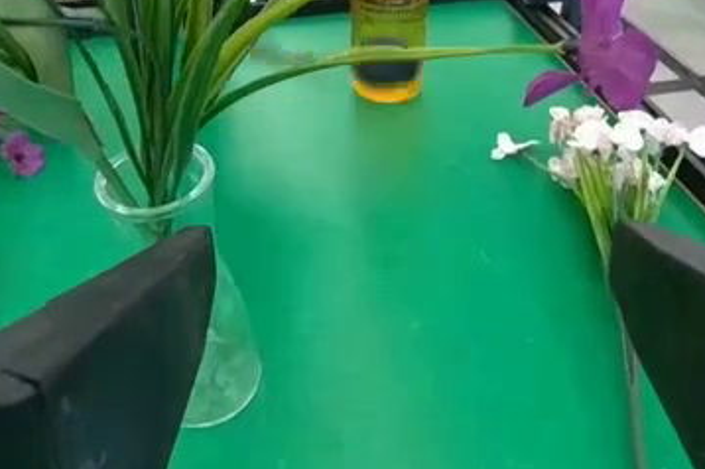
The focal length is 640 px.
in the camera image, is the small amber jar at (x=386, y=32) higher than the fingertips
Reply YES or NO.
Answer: YES
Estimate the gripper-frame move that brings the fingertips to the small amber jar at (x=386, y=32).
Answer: right: 1.0 in, down: 1.6 in, forward: 16.9 in
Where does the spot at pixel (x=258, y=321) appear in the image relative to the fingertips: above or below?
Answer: below
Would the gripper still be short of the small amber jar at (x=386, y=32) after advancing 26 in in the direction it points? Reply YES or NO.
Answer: NO
